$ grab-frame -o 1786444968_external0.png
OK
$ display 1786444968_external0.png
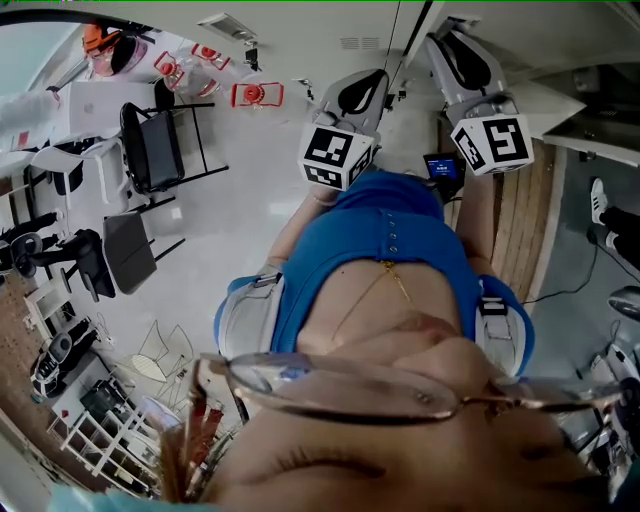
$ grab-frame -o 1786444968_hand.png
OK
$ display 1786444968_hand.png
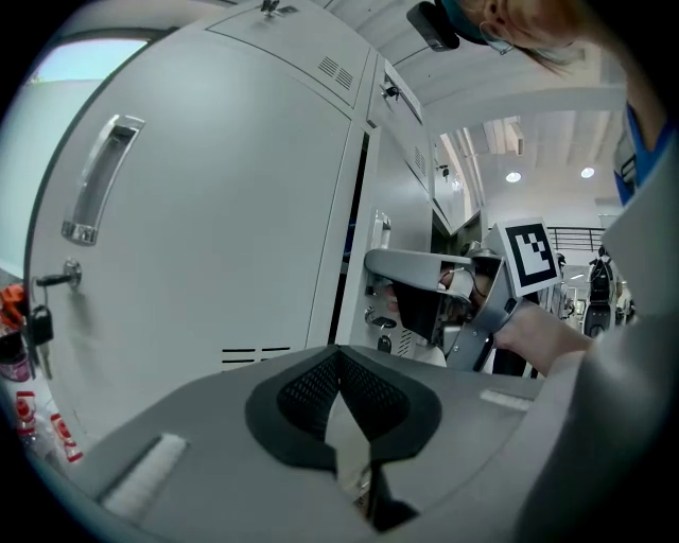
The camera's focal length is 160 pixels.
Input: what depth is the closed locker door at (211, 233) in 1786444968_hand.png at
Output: Maybe 10.6 cm.
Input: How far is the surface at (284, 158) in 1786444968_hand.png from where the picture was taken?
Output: The camera is 13.8 cm from the surface at (284, 158) in 1786444968_hand.png.
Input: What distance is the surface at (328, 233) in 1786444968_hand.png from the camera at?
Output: 17.9 cm, roughly.
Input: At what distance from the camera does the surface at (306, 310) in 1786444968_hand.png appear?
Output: I'd say 16.6 cm.
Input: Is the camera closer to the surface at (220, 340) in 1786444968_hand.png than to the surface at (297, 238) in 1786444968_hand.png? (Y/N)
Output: Y
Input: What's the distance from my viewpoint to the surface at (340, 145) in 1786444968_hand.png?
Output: The camera is 18.3 cm from the surface at (340, 145) in 1786444968_hand.png.
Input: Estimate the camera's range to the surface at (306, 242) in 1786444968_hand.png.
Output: Depth: 16.2 cm.
